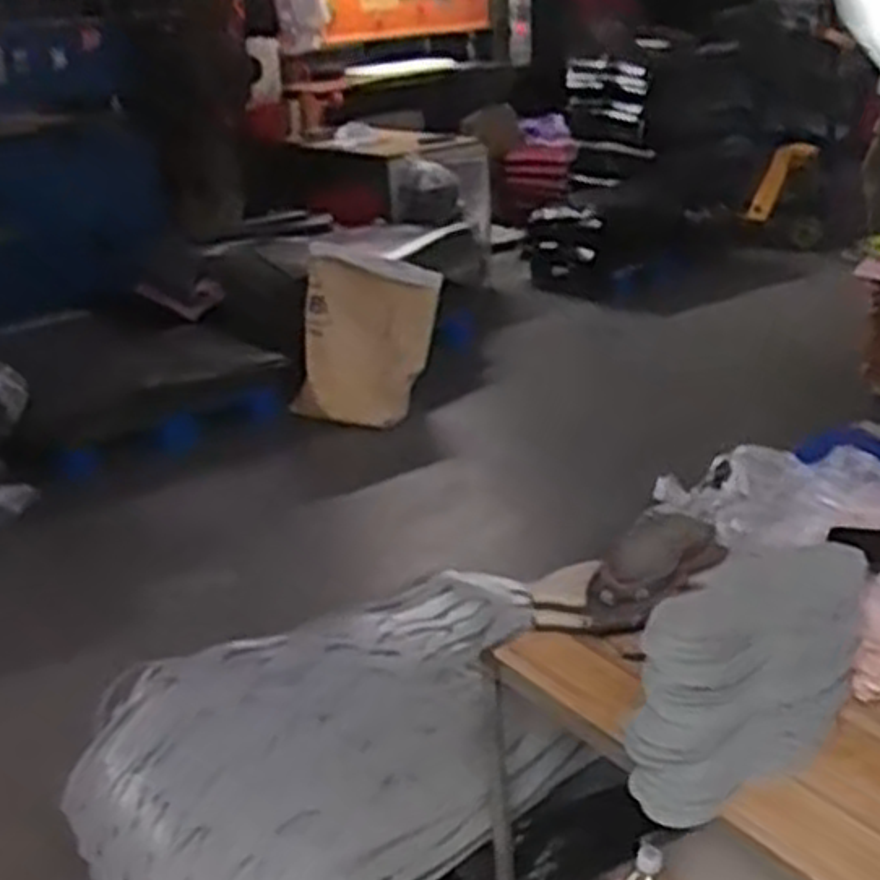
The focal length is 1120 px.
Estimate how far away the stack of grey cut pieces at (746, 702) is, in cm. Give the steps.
Opposite edges: (730, 552), (730, 800)
Physical span ~ 24.4 cm
Apparent span = 800 - 552 = 248 px
Distance from the camera = focal length * physical span / apparent span = 1120 * 24.4 / 248 = 110.2 cm
